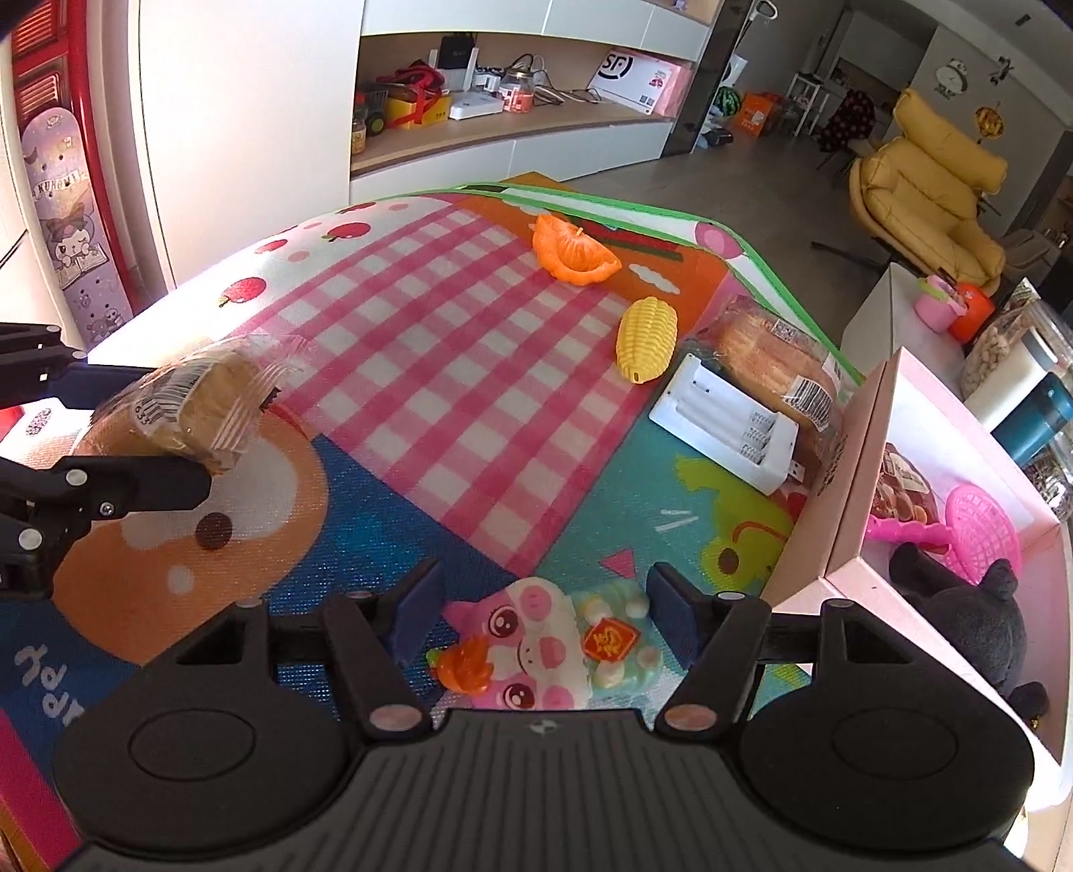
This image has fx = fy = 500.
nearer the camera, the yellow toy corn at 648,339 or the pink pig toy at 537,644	pink pig toy
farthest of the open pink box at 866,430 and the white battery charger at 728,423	white battery charger
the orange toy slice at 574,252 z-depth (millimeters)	292
